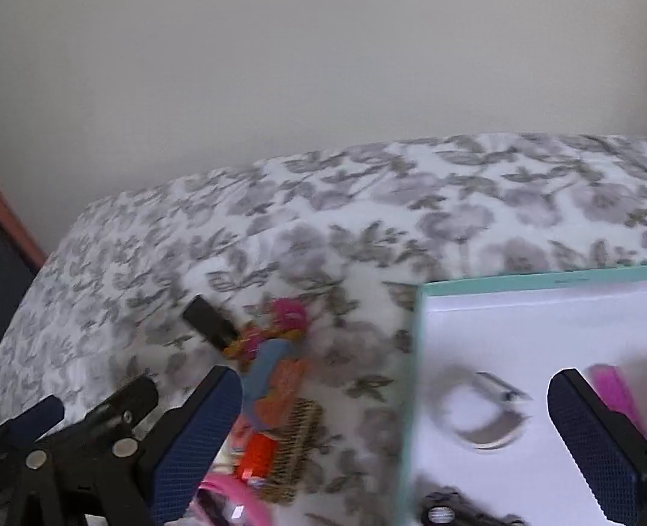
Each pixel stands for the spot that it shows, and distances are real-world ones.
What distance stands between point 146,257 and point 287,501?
1.296ft

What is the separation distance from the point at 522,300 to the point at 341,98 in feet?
1.12

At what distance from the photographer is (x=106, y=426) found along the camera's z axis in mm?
126

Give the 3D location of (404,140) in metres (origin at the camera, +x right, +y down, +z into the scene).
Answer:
(0.101, -0.160, 0.455)

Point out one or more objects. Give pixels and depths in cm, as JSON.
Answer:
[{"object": "white watch", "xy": [482, 412], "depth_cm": 21.0}, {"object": "teal-edged white tray", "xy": [560, 279], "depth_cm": 22.4}]

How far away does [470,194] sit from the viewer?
341 millimetres

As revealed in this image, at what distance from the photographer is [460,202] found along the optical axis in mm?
340

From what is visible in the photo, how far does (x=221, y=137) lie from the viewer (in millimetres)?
559

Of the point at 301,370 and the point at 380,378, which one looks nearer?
the point at 380,378

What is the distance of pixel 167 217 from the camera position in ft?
1.80

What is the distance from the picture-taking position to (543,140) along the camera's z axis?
35.8cm

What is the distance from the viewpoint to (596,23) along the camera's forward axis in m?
0.26

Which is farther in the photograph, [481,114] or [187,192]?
[187,192]

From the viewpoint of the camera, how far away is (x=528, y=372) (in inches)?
8.40

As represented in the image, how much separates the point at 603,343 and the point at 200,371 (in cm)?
33.8

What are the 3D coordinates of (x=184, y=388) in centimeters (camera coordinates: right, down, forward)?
(-13.4, 11.6, 31.8)

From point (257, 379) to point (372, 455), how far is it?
0.09 m

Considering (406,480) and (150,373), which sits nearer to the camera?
(406,480)
